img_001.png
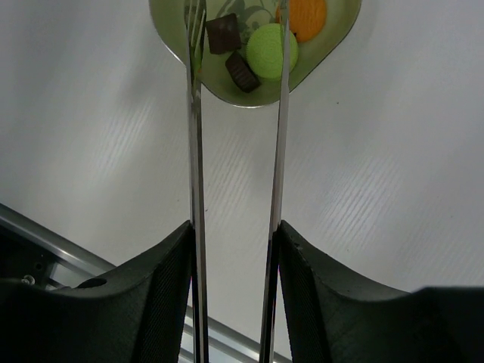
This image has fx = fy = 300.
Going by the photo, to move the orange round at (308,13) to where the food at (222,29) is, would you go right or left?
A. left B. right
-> A
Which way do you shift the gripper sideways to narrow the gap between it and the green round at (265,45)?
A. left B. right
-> B
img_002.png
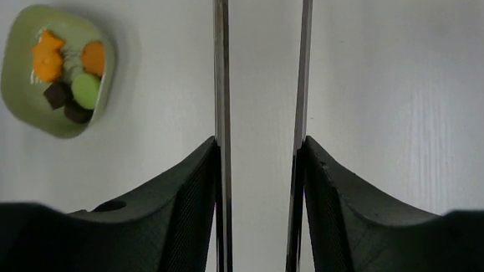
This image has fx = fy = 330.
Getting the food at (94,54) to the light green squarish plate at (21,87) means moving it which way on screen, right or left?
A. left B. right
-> A
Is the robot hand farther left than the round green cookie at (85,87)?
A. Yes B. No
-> B
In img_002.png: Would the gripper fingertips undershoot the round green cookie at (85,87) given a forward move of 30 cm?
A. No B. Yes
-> A
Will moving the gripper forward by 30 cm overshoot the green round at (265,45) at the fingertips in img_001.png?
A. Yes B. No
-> A
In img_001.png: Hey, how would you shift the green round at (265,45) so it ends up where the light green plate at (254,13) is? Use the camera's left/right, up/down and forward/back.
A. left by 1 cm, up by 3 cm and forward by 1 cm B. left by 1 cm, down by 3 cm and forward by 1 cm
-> A
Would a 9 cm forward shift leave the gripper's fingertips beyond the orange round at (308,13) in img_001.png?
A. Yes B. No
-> B
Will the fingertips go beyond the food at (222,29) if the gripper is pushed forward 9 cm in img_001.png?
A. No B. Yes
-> A
